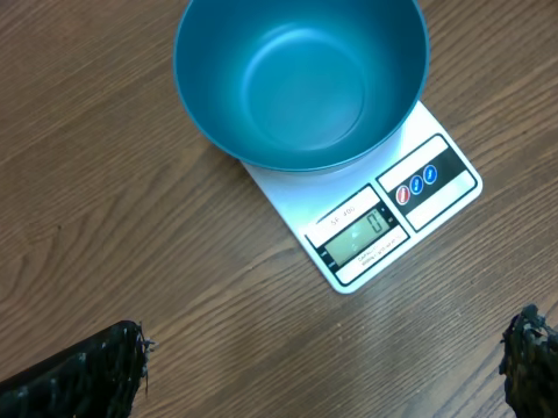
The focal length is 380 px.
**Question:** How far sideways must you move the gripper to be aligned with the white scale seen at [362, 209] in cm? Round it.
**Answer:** right by 3

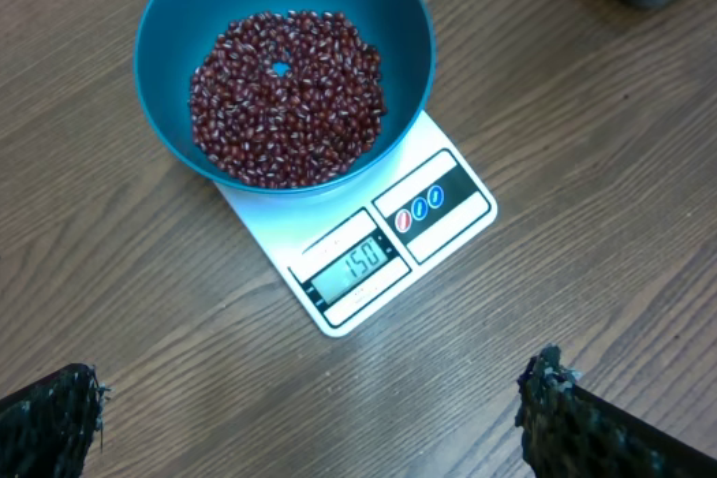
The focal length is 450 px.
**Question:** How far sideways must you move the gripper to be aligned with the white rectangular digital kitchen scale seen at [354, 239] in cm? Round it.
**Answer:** right by 3

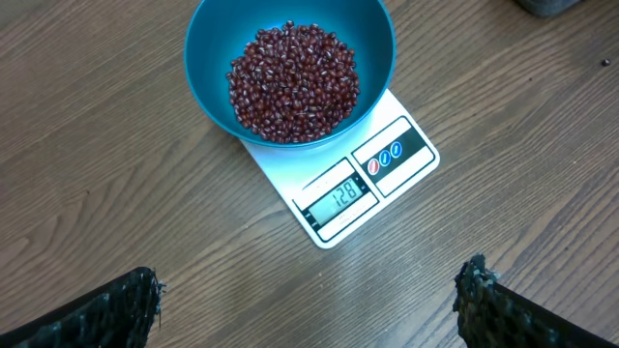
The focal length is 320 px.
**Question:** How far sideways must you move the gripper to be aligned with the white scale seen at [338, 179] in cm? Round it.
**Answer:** right by 3

